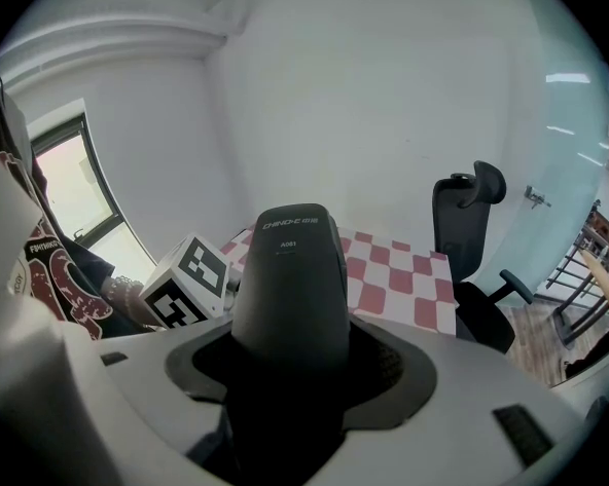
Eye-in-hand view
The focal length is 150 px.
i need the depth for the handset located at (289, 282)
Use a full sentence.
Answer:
The handset located at (289, 282) sits 97 millimetres from the camera.
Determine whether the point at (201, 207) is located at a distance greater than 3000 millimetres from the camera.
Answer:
Nope.
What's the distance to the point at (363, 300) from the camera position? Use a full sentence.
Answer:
The z-distance from the camera to the point at (363, 300) is 378 millimetres.
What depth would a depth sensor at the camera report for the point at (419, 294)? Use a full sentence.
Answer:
The camera is separated from the point at (419, 294) by 366 millimetres.
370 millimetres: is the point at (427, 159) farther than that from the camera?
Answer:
Yep.
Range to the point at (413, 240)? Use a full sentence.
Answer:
The z-distance from the camera to the point at (413, 240) is 1051 millimetres.
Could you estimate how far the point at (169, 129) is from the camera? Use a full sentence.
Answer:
The point at (169, 129) appears at a camera distance of 761 millimetres.
